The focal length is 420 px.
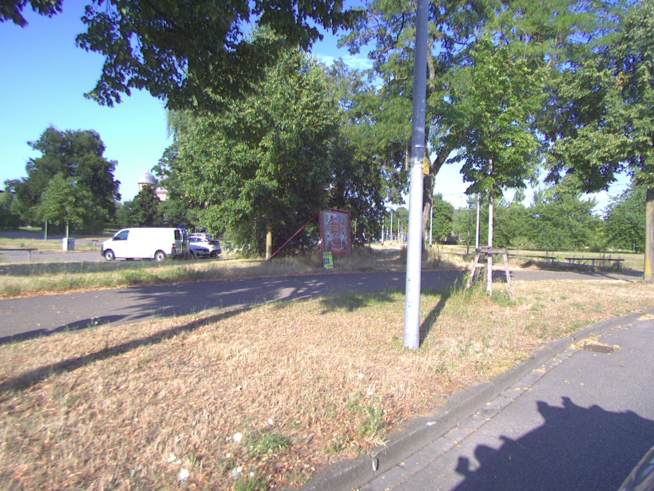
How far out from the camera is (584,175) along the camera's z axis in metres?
15.6

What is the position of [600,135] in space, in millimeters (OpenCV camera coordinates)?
(9242, -3577, 14190)

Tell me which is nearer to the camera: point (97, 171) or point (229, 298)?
point (229, 298)

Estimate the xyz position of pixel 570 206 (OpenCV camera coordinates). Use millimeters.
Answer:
(32738, -5034, 56601)

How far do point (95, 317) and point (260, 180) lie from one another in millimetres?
7894

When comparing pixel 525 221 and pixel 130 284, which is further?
pixel 525 221

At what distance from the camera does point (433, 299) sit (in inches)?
369

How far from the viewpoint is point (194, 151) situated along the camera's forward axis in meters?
16.0

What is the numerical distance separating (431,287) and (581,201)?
5600cm

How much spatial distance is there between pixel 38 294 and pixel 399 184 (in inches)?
731

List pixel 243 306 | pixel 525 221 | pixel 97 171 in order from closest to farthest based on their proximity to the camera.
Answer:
pixel 243 306 → pixel 525 221 → pixel 97 171

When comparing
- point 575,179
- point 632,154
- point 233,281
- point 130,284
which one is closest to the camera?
point 130,284

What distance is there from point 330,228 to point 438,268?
5.16 m

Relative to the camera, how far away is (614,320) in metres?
7.77

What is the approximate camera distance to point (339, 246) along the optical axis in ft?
58.8

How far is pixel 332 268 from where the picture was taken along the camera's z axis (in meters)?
15.5

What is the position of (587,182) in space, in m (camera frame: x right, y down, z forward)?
(9.63, -2.22, 15.53)

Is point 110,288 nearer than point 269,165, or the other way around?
point 110,288

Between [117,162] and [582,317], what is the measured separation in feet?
247

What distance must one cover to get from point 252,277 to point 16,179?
6817 centimetres

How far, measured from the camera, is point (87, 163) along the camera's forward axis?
210 ft

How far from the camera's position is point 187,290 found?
9.82 m

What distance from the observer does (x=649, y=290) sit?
1292 centimetres
